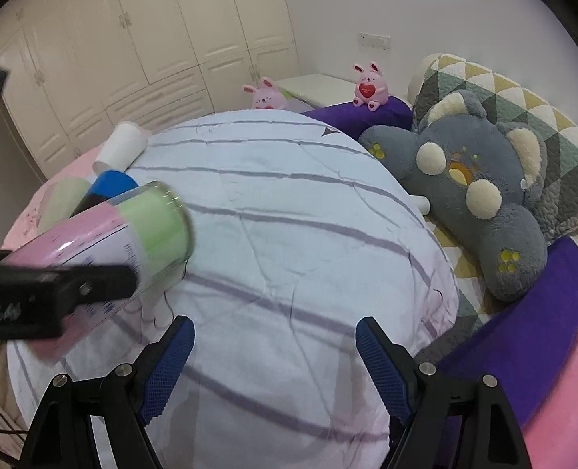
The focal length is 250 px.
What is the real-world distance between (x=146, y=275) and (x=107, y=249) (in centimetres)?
3.2

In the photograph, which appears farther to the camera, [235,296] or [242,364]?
[235,296]

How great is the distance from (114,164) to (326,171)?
30.5cm

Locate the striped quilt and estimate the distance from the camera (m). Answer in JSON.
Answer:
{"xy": [299, 230], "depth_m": 0.183}

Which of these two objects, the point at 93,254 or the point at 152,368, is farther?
the point at 93,254

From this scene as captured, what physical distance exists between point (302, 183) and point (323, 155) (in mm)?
55

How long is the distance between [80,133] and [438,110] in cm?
224.8

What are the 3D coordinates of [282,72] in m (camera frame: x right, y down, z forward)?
(-0.035, -1.374, 1.754)

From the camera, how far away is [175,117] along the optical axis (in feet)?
5.42

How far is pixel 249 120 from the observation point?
35.5cm

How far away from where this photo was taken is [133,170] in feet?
1.05

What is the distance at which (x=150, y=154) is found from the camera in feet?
1.15

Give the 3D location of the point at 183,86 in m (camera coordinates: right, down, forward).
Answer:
(-0.782, -1.157, 1.523)

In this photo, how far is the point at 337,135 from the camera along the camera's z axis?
0.29m

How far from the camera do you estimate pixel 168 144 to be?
0.36 m

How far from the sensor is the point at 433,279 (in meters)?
0.17

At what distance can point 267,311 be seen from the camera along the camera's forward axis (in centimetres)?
14.2

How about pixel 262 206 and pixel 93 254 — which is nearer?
pixel 93 254
